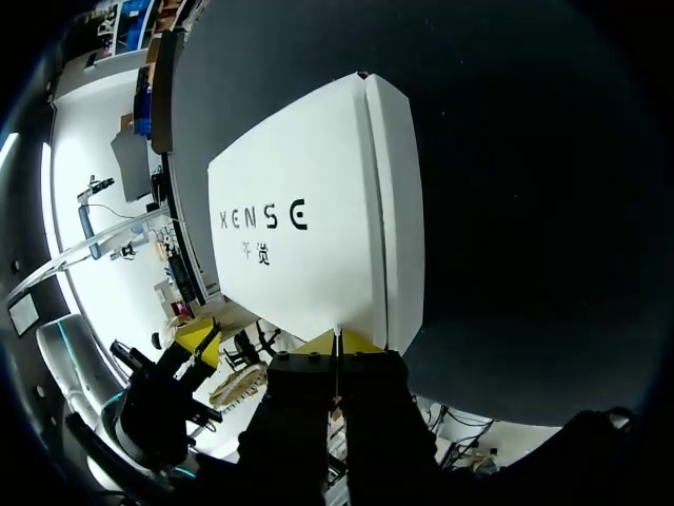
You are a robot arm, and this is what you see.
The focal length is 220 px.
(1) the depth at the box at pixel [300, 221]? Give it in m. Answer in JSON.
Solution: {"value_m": 0.101}
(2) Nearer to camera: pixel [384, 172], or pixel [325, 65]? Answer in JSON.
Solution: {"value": "pixel [384, 172]"}
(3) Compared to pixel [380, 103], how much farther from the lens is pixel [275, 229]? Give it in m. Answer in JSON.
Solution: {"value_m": 0.050}
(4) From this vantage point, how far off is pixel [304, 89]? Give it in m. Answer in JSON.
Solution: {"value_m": 0.128}
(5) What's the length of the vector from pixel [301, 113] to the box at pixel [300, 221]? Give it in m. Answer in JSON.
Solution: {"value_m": 0.051}
